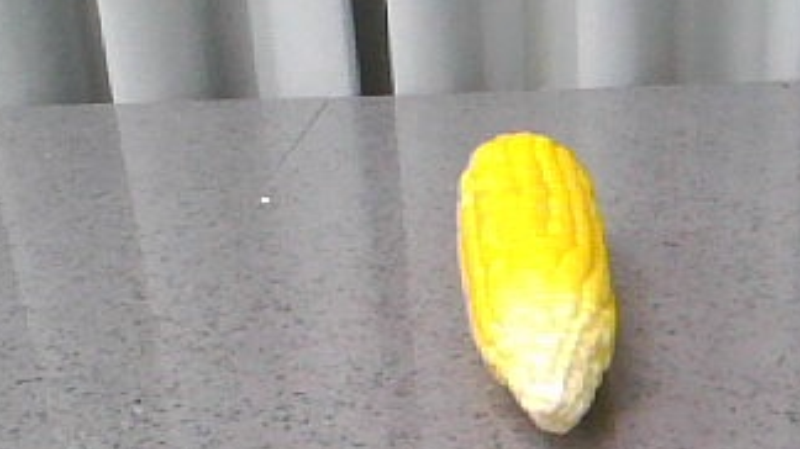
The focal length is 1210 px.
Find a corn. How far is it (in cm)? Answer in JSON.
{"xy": [541, 272], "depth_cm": 34.7}
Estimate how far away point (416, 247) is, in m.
0.49
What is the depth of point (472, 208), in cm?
40.9
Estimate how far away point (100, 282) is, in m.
0.47
